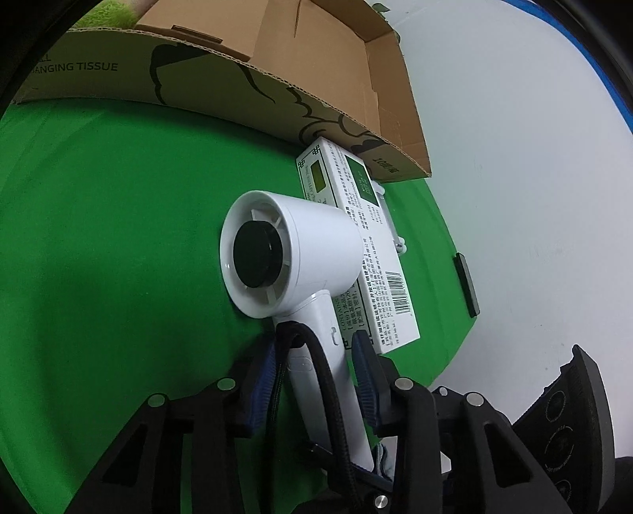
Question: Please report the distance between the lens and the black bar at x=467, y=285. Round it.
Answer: approx. 0.48 m

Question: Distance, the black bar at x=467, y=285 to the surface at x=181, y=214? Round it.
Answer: approx. 0.56 m

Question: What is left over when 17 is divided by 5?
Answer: Dividing 17 by 5 leaves a remainder of 2.

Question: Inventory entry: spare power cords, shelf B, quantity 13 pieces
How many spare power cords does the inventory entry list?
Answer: 13 pieces

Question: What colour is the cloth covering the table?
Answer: Bright green

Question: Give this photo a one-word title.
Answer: Haircare

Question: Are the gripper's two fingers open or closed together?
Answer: The gripper is open, with its two fingers apart.

